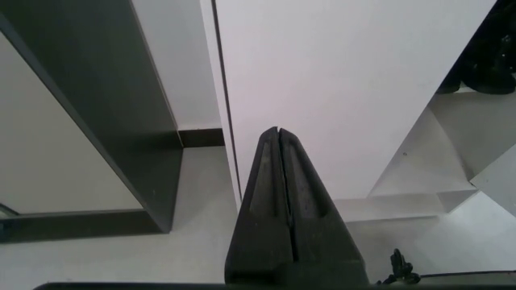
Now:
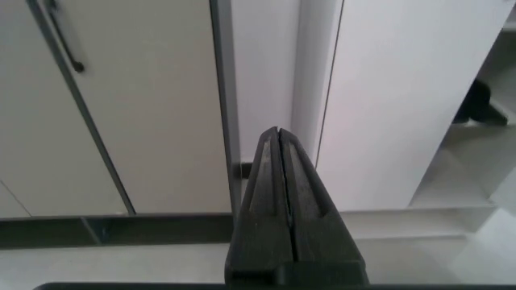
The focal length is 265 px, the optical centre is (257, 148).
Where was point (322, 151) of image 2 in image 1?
[240, 141]
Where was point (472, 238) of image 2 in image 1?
[444, 218]
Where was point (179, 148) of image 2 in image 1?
[24, 145]
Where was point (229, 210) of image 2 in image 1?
[139, 205]
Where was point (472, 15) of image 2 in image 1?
out of view
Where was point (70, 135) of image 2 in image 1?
out of view
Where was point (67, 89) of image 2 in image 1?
out of view
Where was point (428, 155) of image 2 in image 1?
[395, 142]
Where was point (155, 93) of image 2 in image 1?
out of view
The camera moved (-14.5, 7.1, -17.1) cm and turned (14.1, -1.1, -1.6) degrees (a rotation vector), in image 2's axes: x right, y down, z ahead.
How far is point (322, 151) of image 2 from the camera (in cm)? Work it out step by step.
Match in image 1: (240, 141)
Lens distortion: small
Corrected for the turn = (240, 141) rotated by (-14.1, 1.1, 1.6) degrees = (244, 207)
Shift in x = 244 − 322 = -78 px
Pixels from centre = 244 − 257 = -13 px
Depth = (focal length × move right − pixels from centre × move ahead) / shift = (265 × (-14.5) − (-13) × (-17.1)) / (-78) = (-3842.5 − 222.3) / (-78) = -4064.8 / (-78) = 52.1 cm
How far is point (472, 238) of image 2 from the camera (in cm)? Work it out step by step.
Match in image 1: (444, 218)
Lens distortion: small
Corrected for the turn = (444, 218) rotated by (-14.1, 1.1, 1.6) degrees = (469, 302)
Shift in y = 302 − 238 = 64 px
Pixels from centre = 302 − 148 = 154 px
Depth = (focal length × move down − pixels from centre × move ahead) / shift = (265 × 7.1 − 154 × (-17.1)) / 64 = (1881.5 − (-2633.4)) / 64 = 4514.9 / 64 = 70.5 cm
